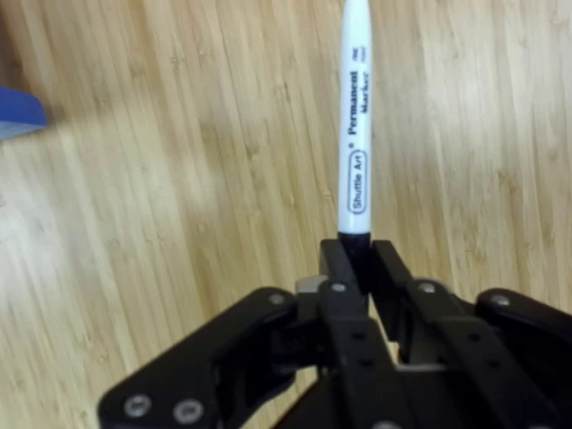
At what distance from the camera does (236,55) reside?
0.814 feet

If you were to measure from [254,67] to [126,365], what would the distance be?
0.198 metres

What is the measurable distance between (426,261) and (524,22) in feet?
0.516

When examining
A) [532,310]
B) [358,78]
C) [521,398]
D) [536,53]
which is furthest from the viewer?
[536,53]

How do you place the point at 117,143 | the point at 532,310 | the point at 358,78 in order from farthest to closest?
the point at 117,143 → the point at 358,78 → the point at 532,310

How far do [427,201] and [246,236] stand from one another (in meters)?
0.117

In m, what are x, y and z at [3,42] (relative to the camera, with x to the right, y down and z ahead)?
(-0.150, -0.092, 0.231)

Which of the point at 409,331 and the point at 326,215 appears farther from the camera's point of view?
the point at 326,215

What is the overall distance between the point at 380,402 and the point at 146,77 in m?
0.222

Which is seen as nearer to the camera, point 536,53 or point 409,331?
point 409,331

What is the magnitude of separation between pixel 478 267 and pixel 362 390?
242 millimetres

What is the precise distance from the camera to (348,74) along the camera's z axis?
15.7cm

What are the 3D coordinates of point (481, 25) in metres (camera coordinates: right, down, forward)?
(0.117, -0.113, 0.263)

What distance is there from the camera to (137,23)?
23.8cm

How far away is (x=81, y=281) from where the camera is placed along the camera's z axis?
0.260 meters

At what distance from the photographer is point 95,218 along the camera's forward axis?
0.834ft

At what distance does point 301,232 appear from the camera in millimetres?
271

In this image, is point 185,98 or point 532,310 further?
point 185,98

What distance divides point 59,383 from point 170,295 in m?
0.089

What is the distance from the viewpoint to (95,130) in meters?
0.245

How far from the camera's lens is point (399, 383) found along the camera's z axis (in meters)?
0.081

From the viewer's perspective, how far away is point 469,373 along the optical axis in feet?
0.284

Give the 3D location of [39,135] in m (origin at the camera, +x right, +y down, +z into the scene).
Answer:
(-0.137, -0.044, 0.242)
